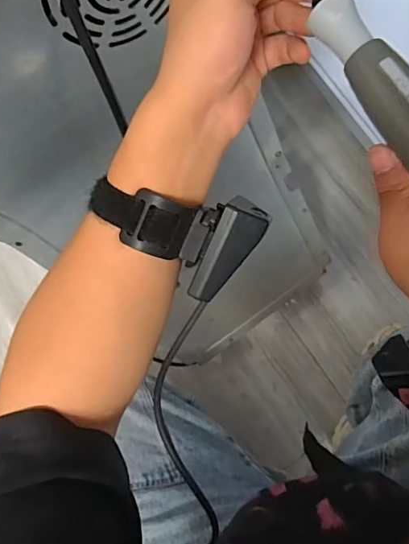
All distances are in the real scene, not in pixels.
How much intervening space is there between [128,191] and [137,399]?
435mm

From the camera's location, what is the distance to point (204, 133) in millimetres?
260

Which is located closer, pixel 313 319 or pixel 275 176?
pixel 275 176

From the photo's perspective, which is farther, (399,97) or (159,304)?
(159,304)

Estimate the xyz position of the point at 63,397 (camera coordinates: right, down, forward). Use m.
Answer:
(-0.080, 0.073, 0.284)

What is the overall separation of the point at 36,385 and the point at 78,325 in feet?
0.14

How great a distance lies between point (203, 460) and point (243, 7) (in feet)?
1.68

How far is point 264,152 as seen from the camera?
1.891ft

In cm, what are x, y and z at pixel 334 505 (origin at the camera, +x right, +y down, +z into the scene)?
(10.2, 18.2, 35.2)

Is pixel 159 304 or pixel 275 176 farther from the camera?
pixel 275 176

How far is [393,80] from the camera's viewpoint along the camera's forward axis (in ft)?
0.70

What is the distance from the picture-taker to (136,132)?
26.1cm

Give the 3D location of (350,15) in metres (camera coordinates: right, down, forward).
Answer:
(0.075, -0.132, 0.224)

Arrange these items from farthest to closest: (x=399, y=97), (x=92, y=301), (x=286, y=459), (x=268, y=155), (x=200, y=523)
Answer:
(x=286, y=459) → (x=268, y=155) → (x=200, y=523) → (x=92, y=301) → (x=399, y=97)

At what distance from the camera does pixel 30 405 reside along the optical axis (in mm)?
285

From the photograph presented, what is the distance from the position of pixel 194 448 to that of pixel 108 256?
0.40 m

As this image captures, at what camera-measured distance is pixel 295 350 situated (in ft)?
2.81

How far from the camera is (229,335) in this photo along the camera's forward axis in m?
0.79

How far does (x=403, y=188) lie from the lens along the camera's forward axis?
22.9 cm

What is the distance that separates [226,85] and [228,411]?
0.73 m

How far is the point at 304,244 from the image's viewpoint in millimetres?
701

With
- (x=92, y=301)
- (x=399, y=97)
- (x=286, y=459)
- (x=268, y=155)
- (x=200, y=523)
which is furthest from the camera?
(x=286, y=459)

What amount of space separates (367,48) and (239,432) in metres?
0.77
